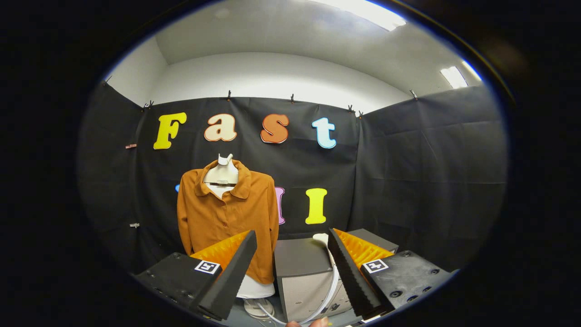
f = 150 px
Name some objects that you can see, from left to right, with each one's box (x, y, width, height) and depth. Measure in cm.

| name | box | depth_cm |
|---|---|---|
| black curtain | [135, 98, 224, 167] | 104.6 |
| orange shirt | [177, 160, 102, 124] | 48.0 |
| yellow letter | [204, 114, 33, 28] | 90.0 |
| yellow letter | [305, 188, 22, 36] | 106.3 |

